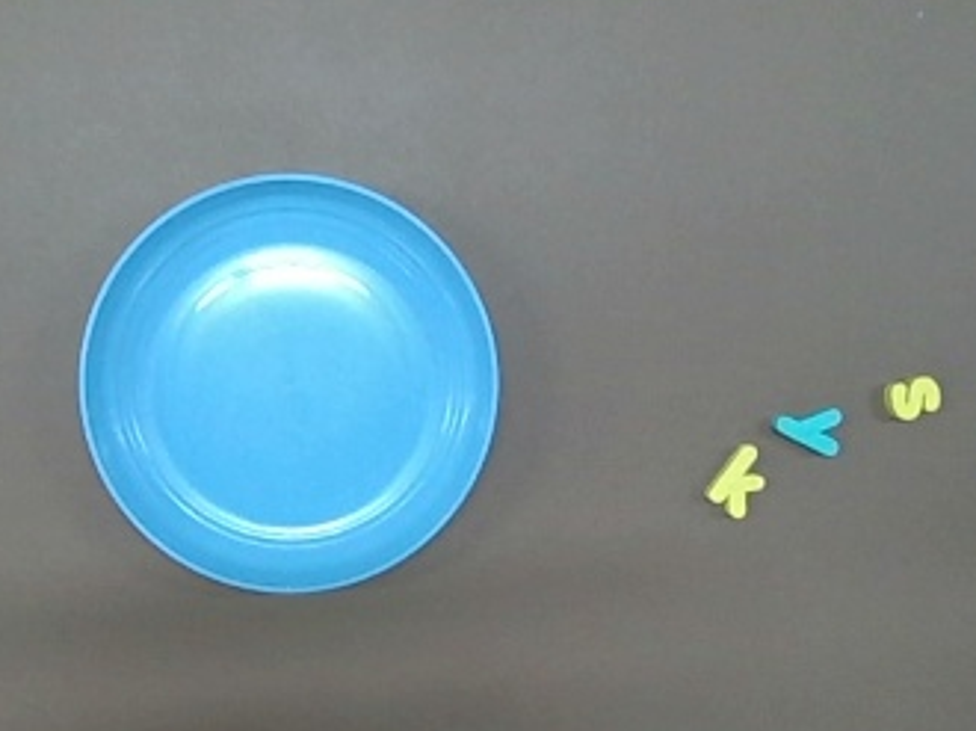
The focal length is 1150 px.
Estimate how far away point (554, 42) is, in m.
0.545
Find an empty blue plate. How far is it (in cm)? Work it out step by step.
Location: (288, 383)
Edge pixels: (78, 384), (498, 384)
Size in pixels = 498 − 78 = 420 px
Actual size ≈ 19.9 cm
Depth = focal length × actual size ÷ size in pixels = 1150 × 19.9 ÷ 420 = 54.5 cm
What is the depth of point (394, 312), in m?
0.556
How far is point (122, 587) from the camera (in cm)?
57.9
